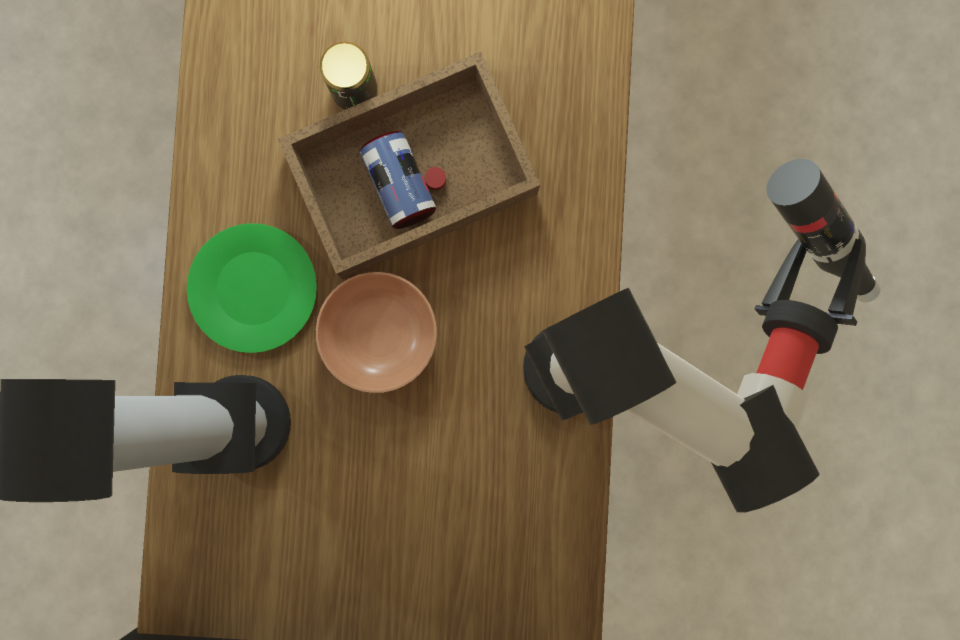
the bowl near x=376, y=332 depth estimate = 5.3 ft
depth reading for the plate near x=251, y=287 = 5.3 ft
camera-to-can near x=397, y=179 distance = 5.1 ft
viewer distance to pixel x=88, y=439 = 3.4 ft
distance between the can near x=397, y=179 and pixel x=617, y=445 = 3.7 ft
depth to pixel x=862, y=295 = 4.4 ft
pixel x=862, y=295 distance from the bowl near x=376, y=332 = 2.1 ft
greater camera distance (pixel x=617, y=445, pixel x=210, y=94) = Pixel x=617, y=445
